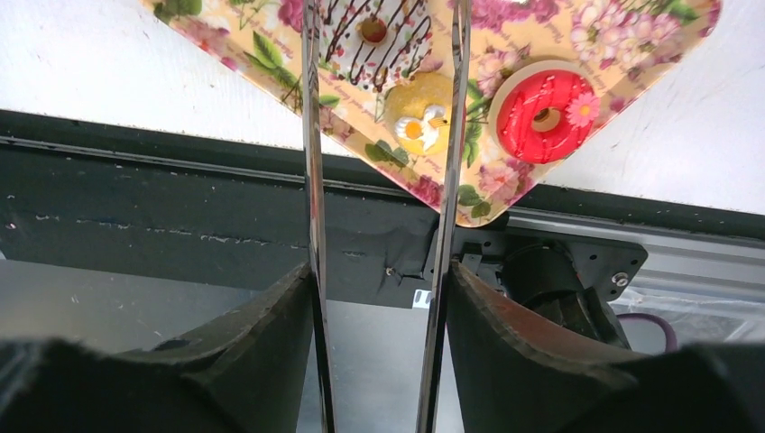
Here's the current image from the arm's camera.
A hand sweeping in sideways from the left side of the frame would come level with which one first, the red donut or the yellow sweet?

The yellow sweet.

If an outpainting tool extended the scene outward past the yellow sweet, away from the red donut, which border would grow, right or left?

Left.

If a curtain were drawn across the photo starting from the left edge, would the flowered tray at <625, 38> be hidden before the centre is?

No.

